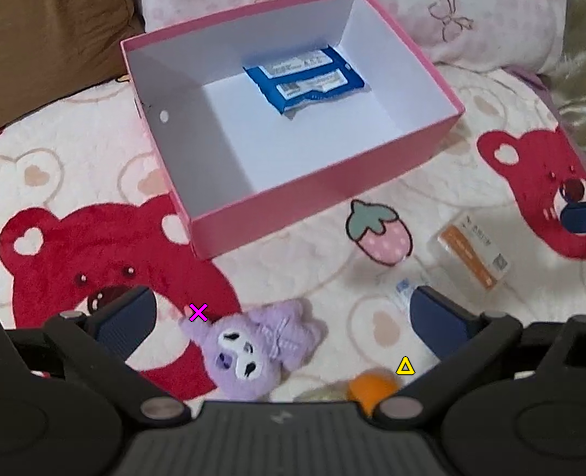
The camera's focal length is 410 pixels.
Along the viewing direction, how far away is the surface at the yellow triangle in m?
0.368 metres
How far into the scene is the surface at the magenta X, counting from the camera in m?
0.363 metres
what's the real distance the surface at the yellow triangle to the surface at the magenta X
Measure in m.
0.201 metres
